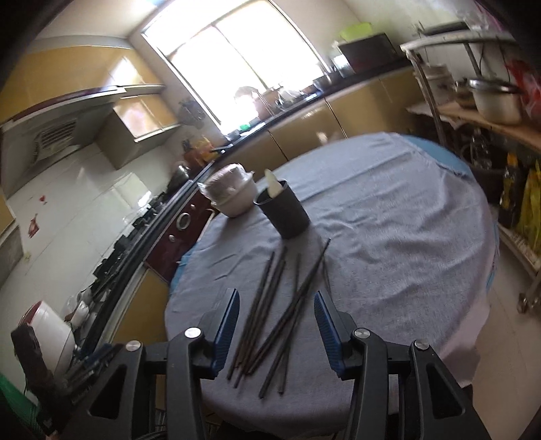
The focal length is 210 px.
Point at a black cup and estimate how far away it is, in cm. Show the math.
Pixel: (286, 213)
Endpoints: (269, 220), (298, 201)
Apparent span = √((298 − 269)² + (220 − 201)²) = 35 px
Actual span ≈ 7.1 cm
Distance = focal length × actual span ÷ apparent span = 210 × 7.1 ÷ 35 = 42.6 cm
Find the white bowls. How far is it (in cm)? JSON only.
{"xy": [233, 196], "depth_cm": 65.4}
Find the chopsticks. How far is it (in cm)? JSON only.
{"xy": [291, 309], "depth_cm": 30.1}
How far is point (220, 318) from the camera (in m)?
0.092
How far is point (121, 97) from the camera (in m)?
0.952
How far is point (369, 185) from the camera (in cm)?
41.1
